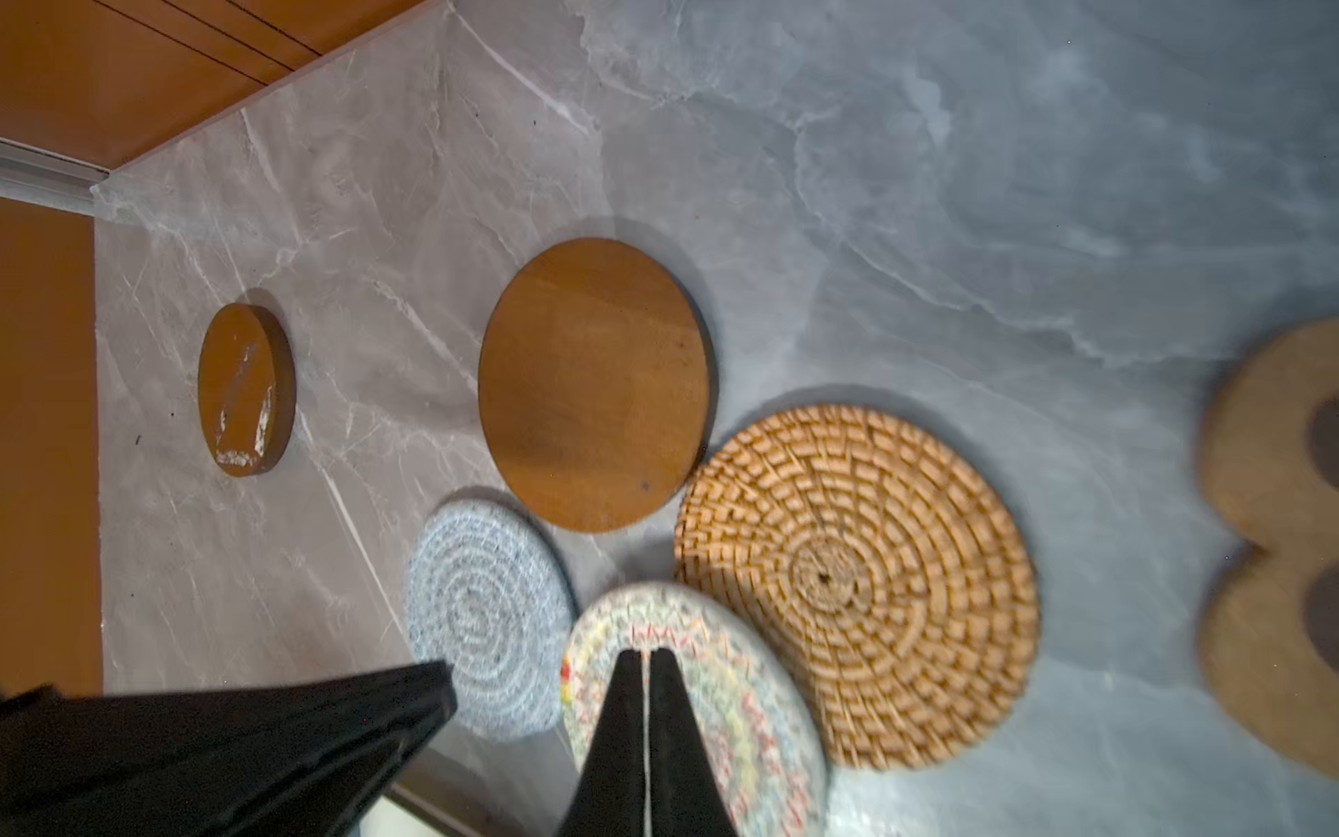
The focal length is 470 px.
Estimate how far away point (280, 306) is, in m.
0.31
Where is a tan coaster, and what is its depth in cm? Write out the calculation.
Location: (853, 538)
Endpoints: (778, 654), (984, 482)
Size in pixels = √((984 - 778)² + (654 - 482)²) = 268 px
Real size ≈ 8.1 cm
Depth = focal length × real size / size in pixels = 470 × 8.1 / 268 = 14.2 cm
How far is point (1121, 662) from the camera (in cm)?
12.2
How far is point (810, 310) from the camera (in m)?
0.16
